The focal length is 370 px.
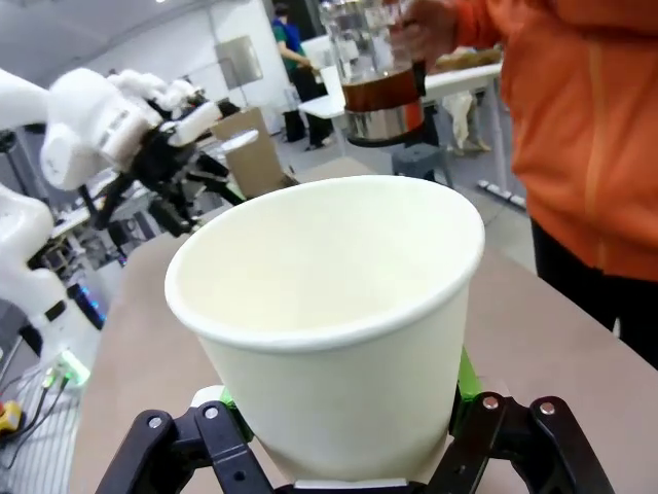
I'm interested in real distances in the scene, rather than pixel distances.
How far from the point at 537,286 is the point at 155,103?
7.292ft

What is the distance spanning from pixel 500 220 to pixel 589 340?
6.553ft

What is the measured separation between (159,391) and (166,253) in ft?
1.398

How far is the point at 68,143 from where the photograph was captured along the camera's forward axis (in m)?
0.413

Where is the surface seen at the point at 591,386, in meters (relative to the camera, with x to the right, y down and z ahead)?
(0.220, 0.111, 0.246)

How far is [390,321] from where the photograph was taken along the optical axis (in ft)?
0.222

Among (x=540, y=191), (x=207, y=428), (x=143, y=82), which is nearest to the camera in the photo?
(x=207, y=428)

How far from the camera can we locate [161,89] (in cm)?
203.1

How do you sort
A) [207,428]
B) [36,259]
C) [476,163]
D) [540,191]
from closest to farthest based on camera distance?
[207,428], [540,191], [36,259], [476,163]

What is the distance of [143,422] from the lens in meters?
0.093

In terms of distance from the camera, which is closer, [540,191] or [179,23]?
[540,191]

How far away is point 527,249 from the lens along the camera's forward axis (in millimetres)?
1801

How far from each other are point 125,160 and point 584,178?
54.4 cm

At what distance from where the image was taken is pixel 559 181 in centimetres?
37.1

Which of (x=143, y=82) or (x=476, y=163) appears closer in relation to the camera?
(x=143, y=82)

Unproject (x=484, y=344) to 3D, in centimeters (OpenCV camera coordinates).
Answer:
(14.8, 8.6, 32.9)

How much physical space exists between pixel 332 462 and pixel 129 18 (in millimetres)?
6037

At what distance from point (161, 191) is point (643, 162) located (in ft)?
1.819

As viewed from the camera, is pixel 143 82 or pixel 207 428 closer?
pixel 207 428

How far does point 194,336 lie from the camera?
0.483 metres

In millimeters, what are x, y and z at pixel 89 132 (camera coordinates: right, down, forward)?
(-323, -164, 415)

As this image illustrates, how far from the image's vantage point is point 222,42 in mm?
5315

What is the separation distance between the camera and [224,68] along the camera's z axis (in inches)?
216.79
